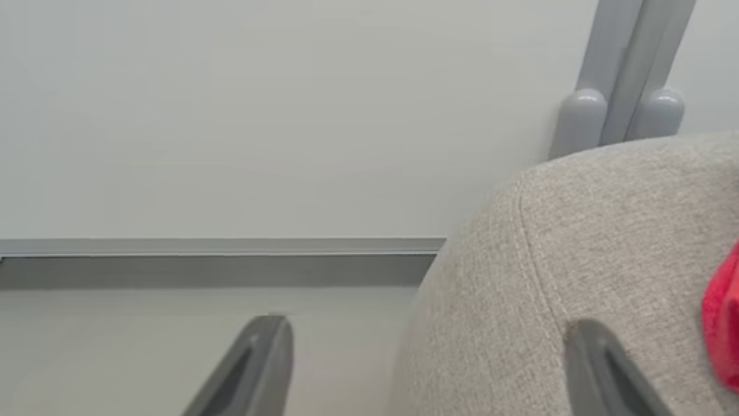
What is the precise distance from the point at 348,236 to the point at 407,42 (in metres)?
0.20

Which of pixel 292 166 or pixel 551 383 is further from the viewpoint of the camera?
pixel 292 166

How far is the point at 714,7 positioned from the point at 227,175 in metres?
0.42

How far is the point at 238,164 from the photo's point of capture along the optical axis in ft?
1.98

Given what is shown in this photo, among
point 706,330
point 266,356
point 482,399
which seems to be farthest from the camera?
point 482,399

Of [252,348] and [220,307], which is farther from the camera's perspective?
[220,307]

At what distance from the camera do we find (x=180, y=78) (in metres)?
0.55

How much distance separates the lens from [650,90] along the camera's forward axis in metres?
0.58

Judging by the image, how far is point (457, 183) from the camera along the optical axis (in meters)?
0.63

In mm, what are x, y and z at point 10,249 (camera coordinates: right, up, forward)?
(-328, -39, 638)

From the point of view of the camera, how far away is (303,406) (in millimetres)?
588

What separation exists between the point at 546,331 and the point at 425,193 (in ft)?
1.33

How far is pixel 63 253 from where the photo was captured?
0.64 meters

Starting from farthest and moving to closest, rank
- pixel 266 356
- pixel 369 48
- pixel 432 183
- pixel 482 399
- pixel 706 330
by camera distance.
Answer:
pixel 432 183
pixel 369 48
pixel 482 399
pixel 706 330
pixel 266 356

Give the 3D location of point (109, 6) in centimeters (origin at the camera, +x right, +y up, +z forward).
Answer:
(-18.7, 14.5, 51.8)

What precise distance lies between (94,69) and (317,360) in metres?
0.31

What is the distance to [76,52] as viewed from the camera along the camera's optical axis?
1.758 ft

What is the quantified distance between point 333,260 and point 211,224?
158mm

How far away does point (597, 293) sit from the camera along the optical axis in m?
0.23

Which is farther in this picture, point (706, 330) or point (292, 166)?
point (292, 166)

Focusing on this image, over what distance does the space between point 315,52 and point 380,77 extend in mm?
56

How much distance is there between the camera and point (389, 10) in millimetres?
533

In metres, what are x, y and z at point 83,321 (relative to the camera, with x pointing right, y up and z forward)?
(-0.273, -0.110, 0.658)
